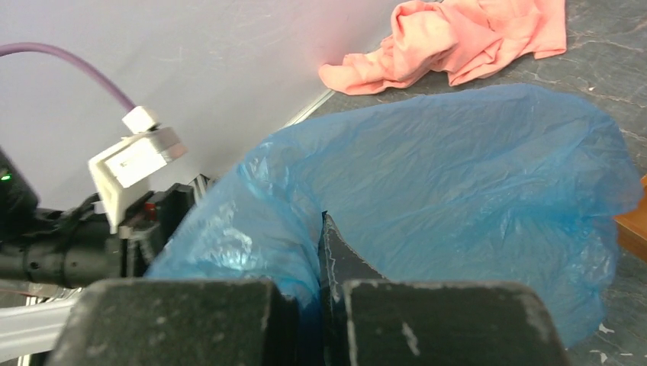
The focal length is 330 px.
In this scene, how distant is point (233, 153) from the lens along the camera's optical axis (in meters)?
0.706

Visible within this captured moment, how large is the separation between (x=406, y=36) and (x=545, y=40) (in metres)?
0.187

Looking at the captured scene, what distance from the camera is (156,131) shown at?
0.230 meters

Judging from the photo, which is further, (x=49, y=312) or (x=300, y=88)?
(x=300, y=88)

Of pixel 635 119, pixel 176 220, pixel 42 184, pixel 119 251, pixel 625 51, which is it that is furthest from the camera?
pixel 42 184

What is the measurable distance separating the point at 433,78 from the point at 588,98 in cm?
20.1

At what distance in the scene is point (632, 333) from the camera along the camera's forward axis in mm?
294

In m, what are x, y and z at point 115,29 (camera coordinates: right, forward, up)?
(-0.297, 0.470, 0.223)

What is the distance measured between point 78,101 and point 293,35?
1.199 ft

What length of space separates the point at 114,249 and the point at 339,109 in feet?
1.443

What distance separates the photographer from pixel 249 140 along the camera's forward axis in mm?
702

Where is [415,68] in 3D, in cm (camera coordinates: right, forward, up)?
(13.5, 47.4, 16.7)

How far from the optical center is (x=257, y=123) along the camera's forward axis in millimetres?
682

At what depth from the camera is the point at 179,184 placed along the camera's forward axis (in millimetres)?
301

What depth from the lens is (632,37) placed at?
1.320 ft

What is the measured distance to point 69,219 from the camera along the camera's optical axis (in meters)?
0.244

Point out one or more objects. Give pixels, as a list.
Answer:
- film [458,191]

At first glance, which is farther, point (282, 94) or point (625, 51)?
point (282, 94)
